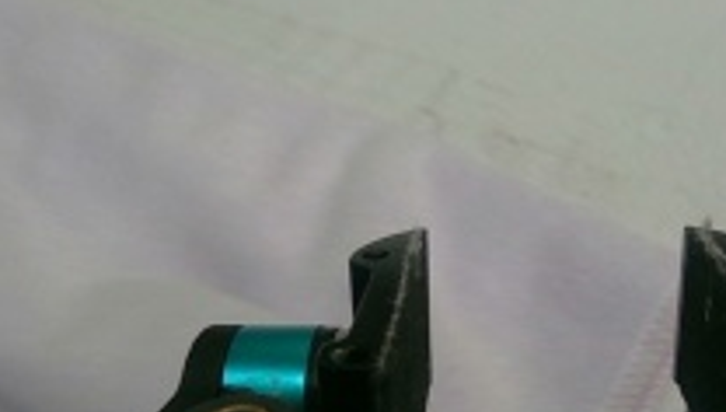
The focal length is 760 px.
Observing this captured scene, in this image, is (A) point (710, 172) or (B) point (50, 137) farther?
(B) point (50, 137)

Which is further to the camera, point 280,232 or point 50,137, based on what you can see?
point 50,137

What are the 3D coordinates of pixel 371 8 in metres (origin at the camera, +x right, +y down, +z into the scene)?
(0.005, -0.079, 0.316)

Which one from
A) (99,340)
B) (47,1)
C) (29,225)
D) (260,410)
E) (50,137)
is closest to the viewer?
(260,410)

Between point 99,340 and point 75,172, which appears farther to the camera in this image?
point 75,172

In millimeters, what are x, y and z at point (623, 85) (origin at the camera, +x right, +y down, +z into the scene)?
(90, -42, 256)

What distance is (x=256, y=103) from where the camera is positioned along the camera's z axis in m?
0.284

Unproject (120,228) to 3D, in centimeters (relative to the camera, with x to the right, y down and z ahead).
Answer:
(-7.4, 0.8, 25.0)

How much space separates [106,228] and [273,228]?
54mm

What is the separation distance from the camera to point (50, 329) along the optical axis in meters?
0.226

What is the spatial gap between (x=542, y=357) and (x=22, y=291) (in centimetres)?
15.4

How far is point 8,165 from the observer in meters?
0.283

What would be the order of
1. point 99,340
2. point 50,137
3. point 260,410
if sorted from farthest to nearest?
point 50,137, point 99,340, point 260,410

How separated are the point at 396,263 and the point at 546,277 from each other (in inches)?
4.81

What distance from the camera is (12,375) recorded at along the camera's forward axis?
8.53 inches

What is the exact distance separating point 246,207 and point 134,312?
4.6 cm

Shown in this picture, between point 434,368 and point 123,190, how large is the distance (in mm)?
127

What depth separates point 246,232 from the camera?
0.785ft

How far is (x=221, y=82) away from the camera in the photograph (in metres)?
0.297

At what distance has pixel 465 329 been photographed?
0.651 feet

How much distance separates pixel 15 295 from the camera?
0.782 ft

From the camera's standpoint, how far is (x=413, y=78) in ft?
0.913
